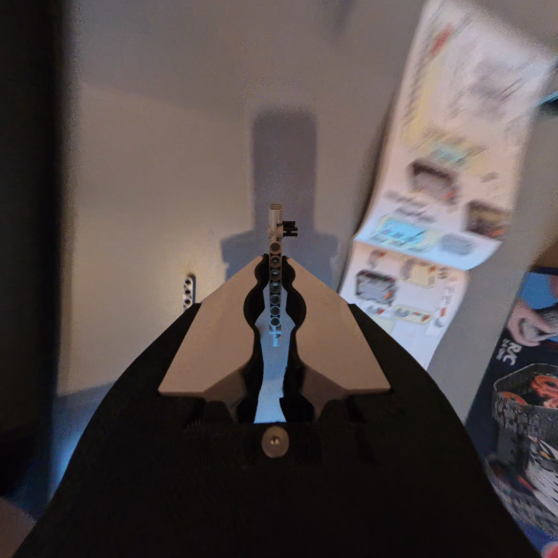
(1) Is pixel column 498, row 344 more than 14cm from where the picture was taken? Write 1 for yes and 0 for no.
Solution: 1
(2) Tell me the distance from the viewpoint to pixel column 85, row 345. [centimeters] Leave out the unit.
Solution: 18.8
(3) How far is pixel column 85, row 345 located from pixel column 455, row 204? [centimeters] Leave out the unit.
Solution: 32.3
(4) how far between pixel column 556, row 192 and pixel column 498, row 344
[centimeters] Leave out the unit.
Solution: 16.1
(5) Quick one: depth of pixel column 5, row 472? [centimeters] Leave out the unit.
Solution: 18.2
